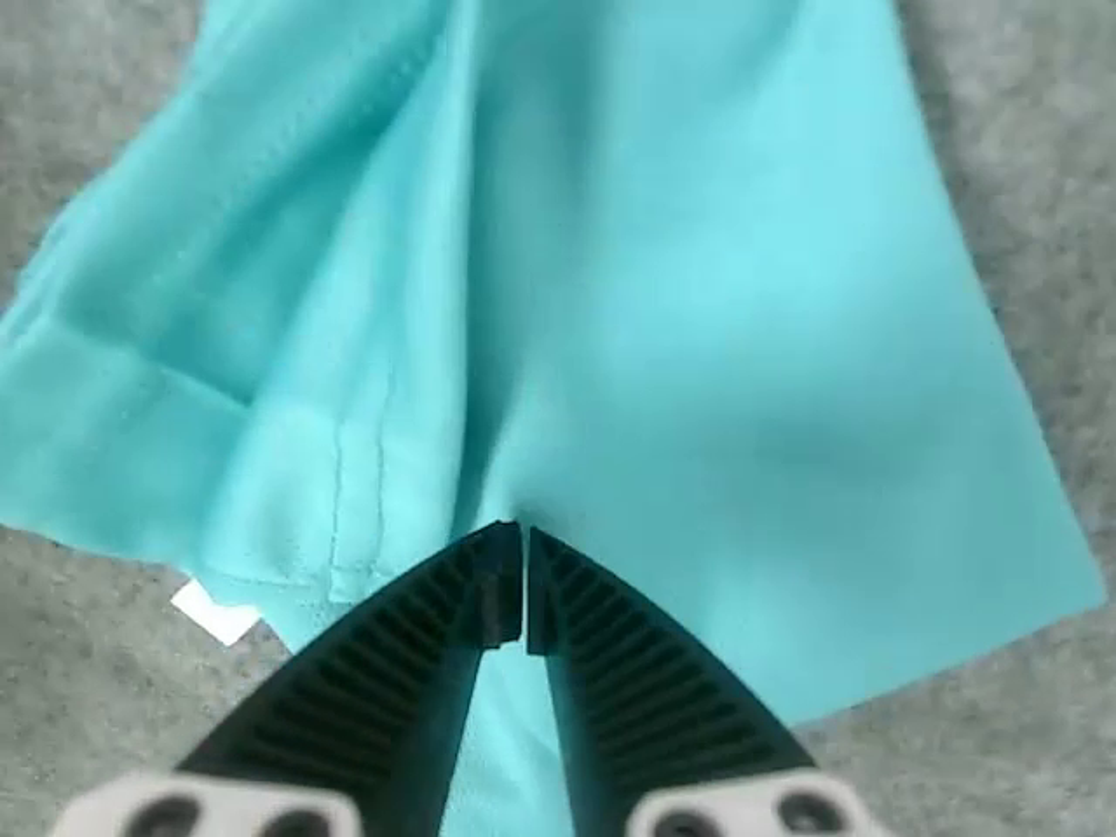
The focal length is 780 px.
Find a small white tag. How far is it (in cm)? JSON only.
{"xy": [227, 623], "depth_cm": 17.6}
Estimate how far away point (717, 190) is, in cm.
12.5
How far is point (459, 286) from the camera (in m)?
0.127
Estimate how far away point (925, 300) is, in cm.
13.0
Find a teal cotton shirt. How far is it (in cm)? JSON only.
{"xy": [605, 274], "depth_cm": 13.1}
